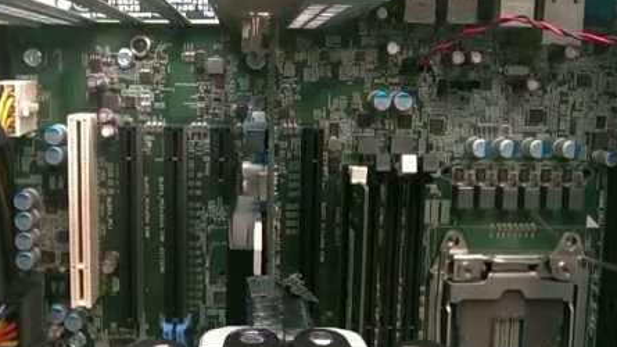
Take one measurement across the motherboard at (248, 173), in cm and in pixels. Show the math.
True size ≈ 27.4 cm
Opposite edges: (16, 161), (607, 193)
Apparent size = √((607 - 16)² + (193 - 161)²) = 592 px
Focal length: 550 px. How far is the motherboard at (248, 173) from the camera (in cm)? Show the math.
Depth = focal length × true size / apparent size = 550 × 27.4 / 592 = 25.5 cm
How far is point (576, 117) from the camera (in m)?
0.249
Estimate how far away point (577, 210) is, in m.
0.251
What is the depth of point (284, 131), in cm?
24.8
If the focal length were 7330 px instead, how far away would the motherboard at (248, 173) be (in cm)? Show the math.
Depth = focal length × true size / apparent size = 7330 × 27.4 / 592 = 339.3 cm
